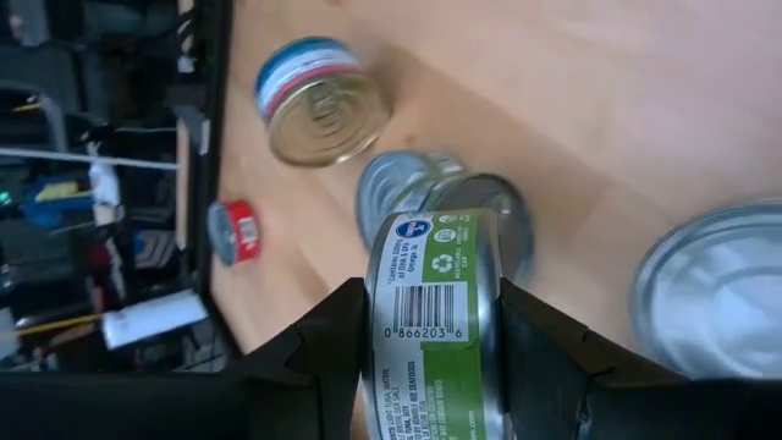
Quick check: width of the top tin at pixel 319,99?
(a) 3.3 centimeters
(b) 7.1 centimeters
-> (b) 7.1 centimeters
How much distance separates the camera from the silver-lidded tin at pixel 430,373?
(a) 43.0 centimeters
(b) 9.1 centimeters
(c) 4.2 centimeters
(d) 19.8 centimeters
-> (b) 9.1 centimeters
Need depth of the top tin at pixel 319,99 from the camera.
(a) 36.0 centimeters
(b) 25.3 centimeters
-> (b) 25.3 centimeters
